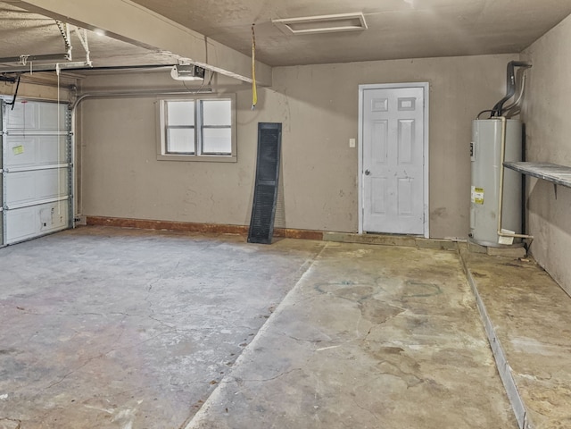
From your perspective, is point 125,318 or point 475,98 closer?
point 125,318

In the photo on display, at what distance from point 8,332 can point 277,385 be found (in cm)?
207

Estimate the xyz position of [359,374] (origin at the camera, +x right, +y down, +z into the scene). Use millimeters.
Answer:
(427, 923, 2852)

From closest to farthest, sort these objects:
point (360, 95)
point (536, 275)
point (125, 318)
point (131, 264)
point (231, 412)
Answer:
point (231, 412) → point (125, 318) → point (536, 275) → point (131, 264) → point (360, 95)

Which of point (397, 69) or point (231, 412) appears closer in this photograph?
point (231, 412)

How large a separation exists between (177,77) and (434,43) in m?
2.93

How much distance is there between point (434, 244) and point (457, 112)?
1.66 metres

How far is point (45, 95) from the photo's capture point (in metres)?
7.06

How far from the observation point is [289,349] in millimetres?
3186

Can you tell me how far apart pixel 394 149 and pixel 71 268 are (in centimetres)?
411

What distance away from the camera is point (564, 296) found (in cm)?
388

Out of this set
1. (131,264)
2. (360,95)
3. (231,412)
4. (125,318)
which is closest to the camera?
(231,412)

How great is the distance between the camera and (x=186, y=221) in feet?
24.5

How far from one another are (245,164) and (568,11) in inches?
171

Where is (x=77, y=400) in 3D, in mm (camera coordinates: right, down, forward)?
(-1090, 974, 2574)

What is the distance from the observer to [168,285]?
4.66 meters

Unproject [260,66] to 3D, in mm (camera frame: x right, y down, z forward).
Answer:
(-327, -1896, 6316)

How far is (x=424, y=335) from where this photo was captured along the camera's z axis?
3400mm

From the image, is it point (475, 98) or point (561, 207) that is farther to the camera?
point (475, 98)

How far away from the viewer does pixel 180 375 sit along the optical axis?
2.86m

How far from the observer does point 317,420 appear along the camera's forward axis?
2379 mm

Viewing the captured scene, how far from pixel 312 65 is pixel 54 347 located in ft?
15.6

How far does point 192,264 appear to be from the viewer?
5430 millimetres
